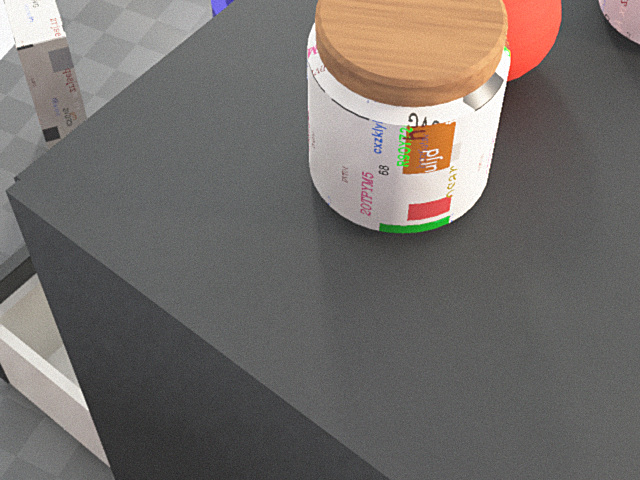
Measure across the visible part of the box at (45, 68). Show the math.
True size ~ 3.8 cm
Endpoints: (25, 75), (72, 61)
Apparent size = sqrt((72 - 25)**2 + (75 - 61)**2) = 49 px
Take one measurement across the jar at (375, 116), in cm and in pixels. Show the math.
True size ~ 8.0 cm
Endpoints: (308, 116), (498, 116)
Apparent size = 498 - 308 = 190 px
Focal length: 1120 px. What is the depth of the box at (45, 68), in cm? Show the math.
Distance from the camera = focal length * true size / apparent size = 1120 * 3.8 / 49 = 86.9 cm
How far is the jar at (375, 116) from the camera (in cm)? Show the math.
Distance from the camera = focal length * true size / apparent size = 1120 * 8.0 / 190 = 47.2 cm
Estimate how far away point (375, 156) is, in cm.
45.5
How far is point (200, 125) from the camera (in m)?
0.54
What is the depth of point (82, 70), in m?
1.09
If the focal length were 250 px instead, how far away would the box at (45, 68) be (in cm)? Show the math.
Distance from the camera = focal length * true size / apparent size = 250 * 3.8 / 49 = 19.4 cm
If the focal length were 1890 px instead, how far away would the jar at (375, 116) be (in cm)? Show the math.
Distance from the camera = focal length * true size / apparent size = 1890 * 8.0 / 190 = 79.6 cm
